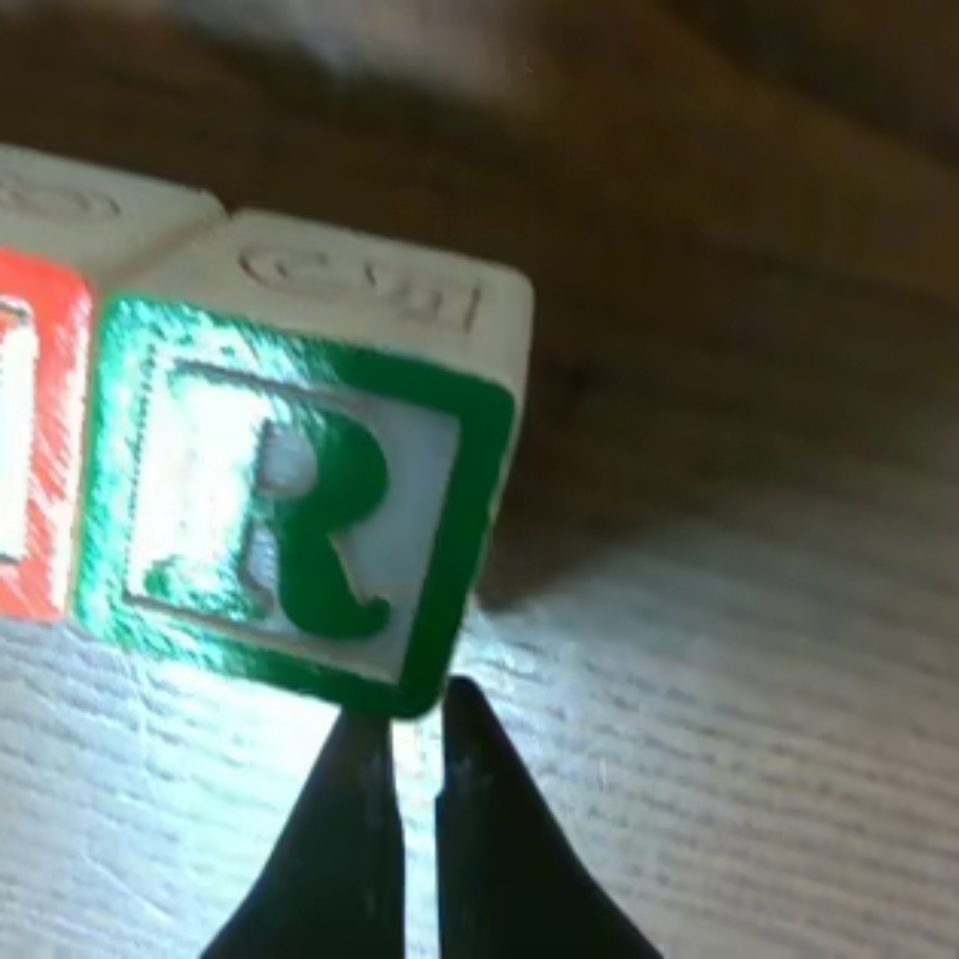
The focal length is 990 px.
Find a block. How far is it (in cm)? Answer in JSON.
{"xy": [312, 348], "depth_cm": 6.7}
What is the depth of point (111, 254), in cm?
7.2
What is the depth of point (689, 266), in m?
0.090
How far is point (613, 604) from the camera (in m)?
0.104
